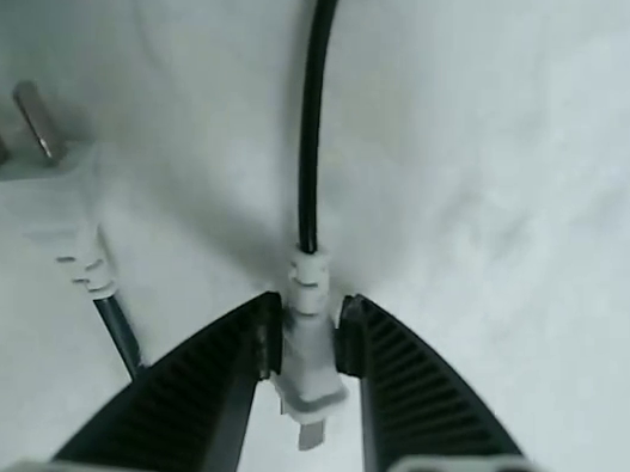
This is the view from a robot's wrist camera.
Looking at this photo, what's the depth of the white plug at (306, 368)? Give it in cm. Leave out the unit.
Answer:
12.9
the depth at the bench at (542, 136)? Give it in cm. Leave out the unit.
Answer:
10.7
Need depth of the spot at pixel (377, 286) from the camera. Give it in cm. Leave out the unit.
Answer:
13.0
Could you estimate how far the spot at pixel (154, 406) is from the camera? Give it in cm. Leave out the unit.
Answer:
9.3
